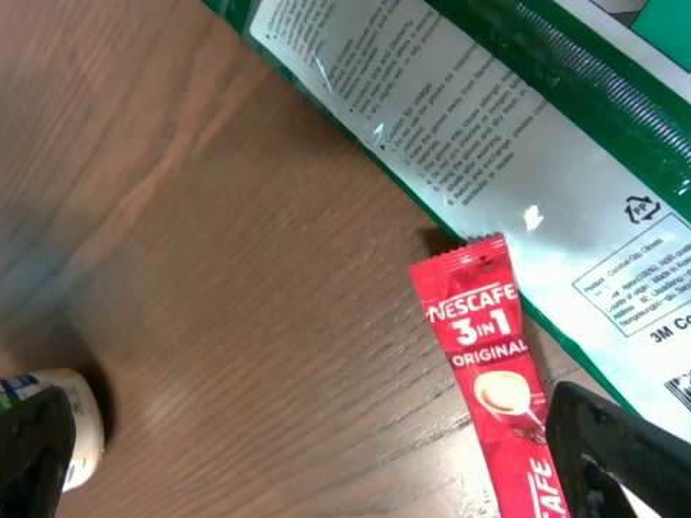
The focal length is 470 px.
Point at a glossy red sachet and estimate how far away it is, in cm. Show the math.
Pixel: (488, 359)
Opposite edges: (462, 395), (538, 374)
Size in the image = √((538 − 462)² + (395 − 374)²) = 79 px
Physical size ≈ 2.7 cm
Distance = focal length × physical size ÷ size in the image = 470 × 2.7 ÷ 79 = 16.1 cm
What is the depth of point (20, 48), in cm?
27.5
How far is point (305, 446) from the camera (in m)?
0.21
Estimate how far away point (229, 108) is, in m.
0.21
